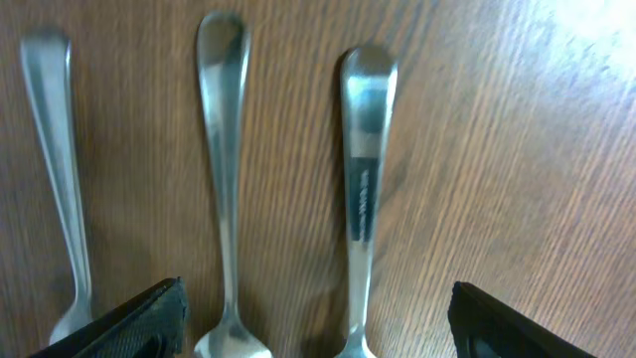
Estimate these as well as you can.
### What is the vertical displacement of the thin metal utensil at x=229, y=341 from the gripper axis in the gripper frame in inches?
Down by 2.7 inches.

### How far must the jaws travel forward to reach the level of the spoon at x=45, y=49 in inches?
Around 2.5 inches.

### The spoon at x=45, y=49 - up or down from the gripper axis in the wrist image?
Up.

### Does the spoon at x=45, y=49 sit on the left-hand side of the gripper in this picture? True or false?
True.

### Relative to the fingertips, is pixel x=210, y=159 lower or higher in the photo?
Higher.

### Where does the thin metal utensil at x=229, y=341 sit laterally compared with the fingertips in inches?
Left by 1.7 inches.

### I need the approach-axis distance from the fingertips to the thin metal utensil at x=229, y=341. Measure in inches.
Around 1.5 inches.

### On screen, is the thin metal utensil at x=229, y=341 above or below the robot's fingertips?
Below.

